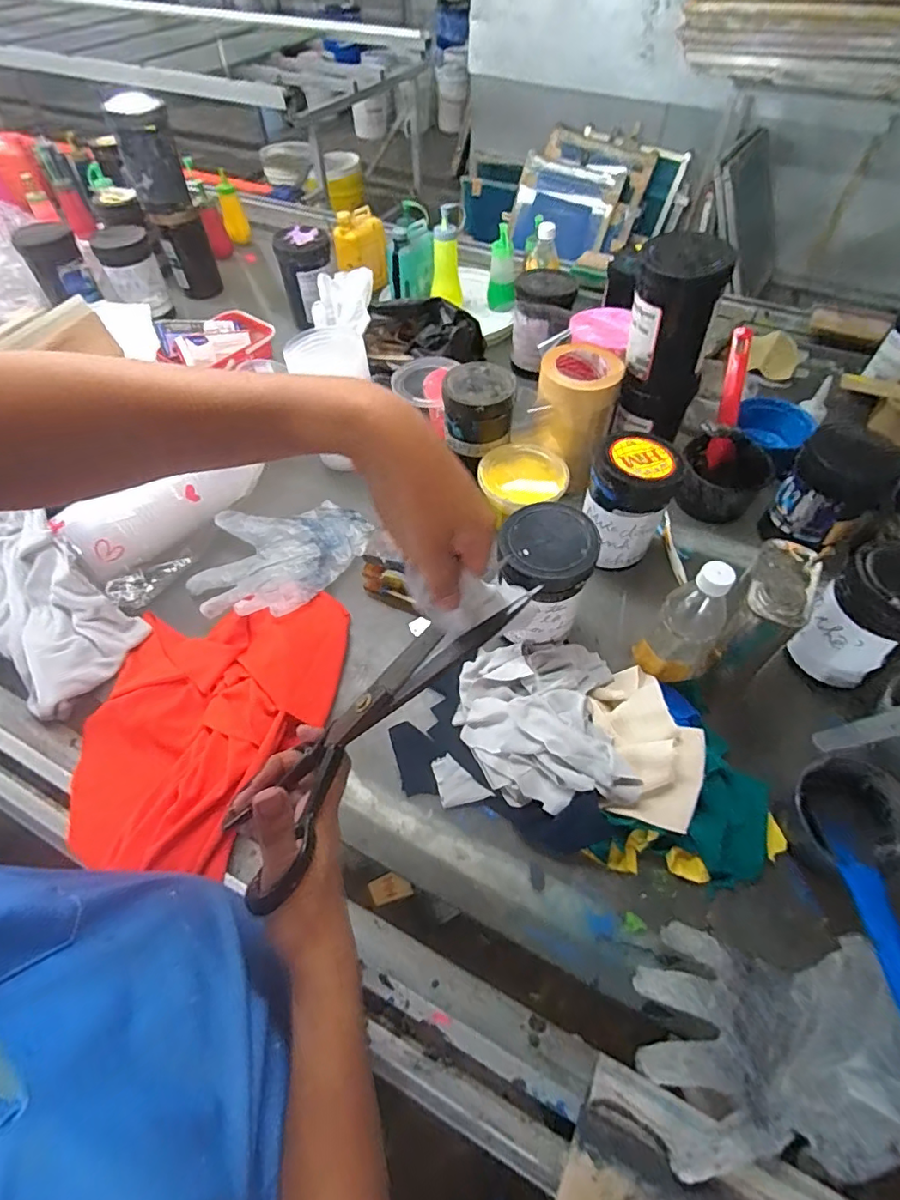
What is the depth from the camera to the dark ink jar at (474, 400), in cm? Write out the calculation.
Opposite edges: (479, 361), (479, 448)
True span across the line of sight ≈ 13.1 cm
Apparent span = 448 − 361 = 87 px
Focal length ≈ 530 px
Distance = focal length × true span ÷ apparent span = 530 × 13.1 ÷ 87 = 79.8 cm
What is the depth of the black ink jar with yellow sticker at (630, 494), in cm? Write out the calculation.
Opposite edges: (644, 434), (610, 571)
True span across the line of sight ≈ 19.3 cm
Apparent span = √((644 − 610)² + (571 − 434)²) = 141 px
Distance = focal length × true span ÷ apparent span = 530 × 19.3 ÷ 141 = 72.5 cm
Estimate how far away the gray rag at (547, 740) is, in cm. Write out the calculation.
Opposite edges: (463, 667), (638, 796)
True span across the line of sight ≈ 25.1 cm
Apparent span = √((638 − 463)² + (796 − 667)²) = 217 px
Distance = focal length × true span ÷ apparent span = 530 × 25.1 ÷ 217 = 61.3 cm
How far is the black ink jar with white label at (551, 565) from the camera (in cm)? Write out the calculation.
Opposite edges: (547, 502), (547, 644)
True span across the line of sight ≈ 16.9 cm
Apparent span = 644 − 502 = 142 px
Distance = focal length × true span ÷ apparent span = 530 × 16.9 ÷ 142 = 63.1 cm
